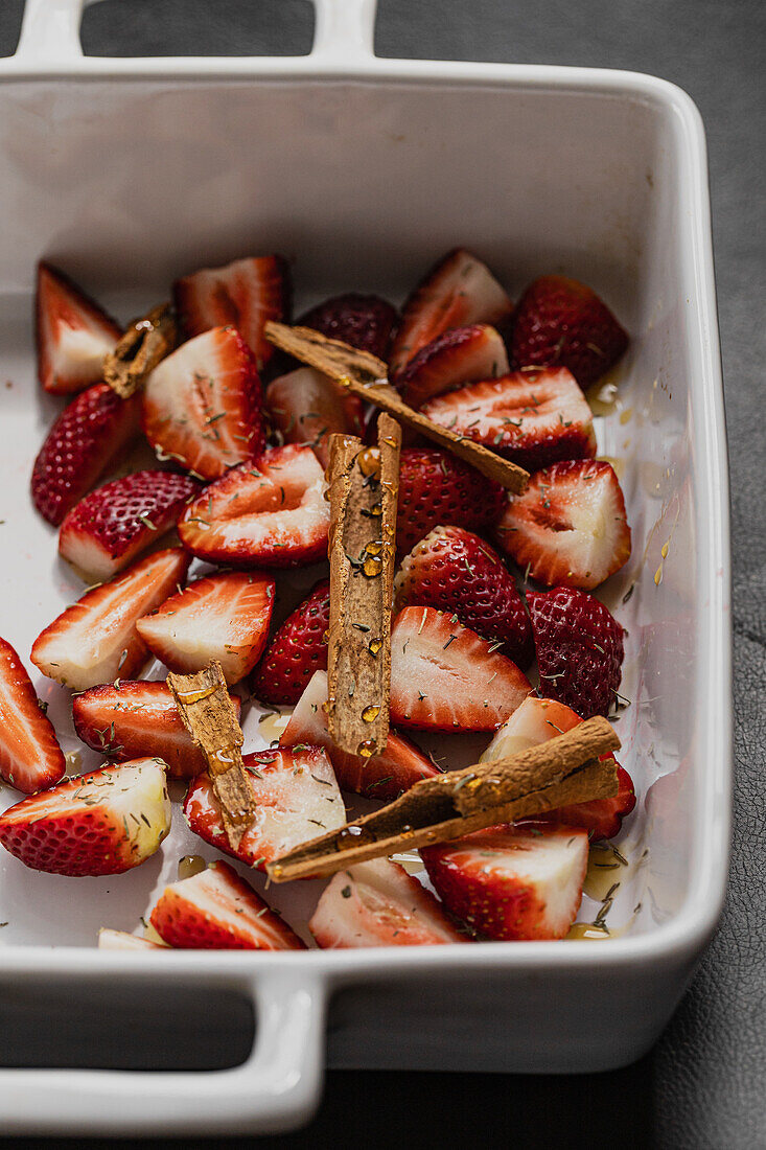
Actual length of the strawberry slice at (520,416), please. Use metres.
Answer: 0.04
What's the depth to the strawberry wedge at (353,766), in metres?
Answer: 0.38
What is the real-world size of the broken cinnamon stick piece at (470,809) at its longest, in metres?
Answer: 0.07
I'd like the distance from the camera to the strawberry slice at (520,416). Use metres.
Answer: 0.42
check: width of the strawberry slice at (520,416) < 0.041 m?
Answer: Yes
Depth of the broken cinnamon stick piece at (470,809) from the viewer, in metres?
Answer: 0.35
